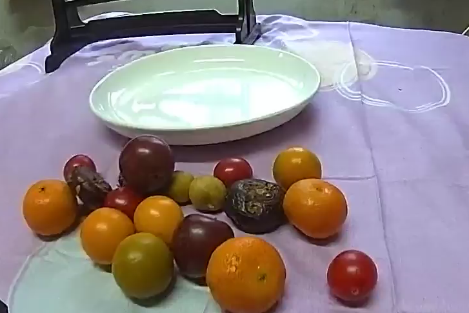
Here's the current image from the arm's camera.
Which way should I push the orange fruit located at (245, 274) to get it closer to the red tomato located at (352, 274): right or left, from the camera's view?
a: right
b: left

a

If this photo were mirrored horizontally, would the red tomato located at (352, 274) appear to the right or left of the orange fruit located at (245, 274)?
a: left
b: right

a

